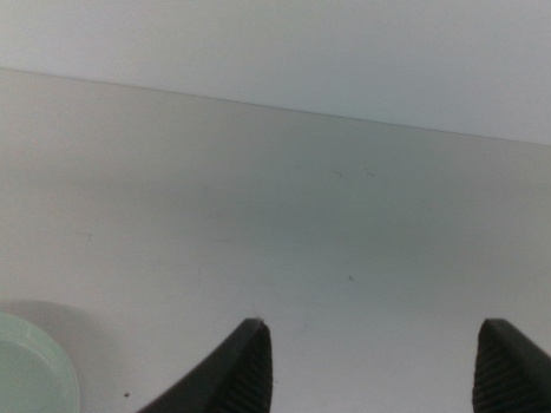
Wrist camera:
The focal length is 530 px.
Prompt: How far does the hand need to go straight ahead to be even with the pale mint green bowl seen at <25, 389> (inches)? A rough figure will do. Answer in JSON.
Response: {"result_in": 8}

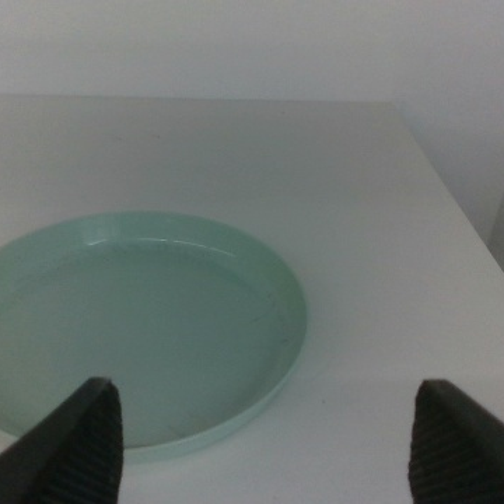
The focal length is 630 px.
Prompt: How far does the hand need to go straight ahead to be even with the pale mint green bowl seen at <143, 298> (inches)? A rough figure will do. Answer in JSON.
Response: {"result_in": 9}

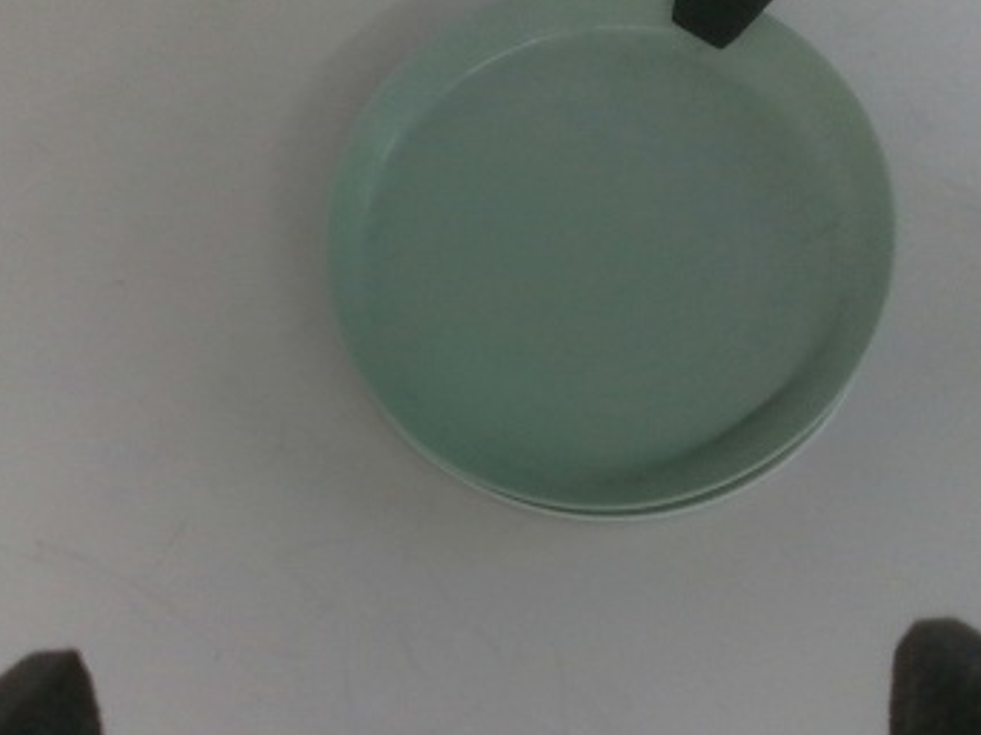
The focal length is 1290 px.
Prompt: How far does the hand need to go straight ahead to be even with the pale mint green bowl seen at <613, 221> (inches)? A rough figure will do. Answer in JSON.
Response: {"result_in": 15}

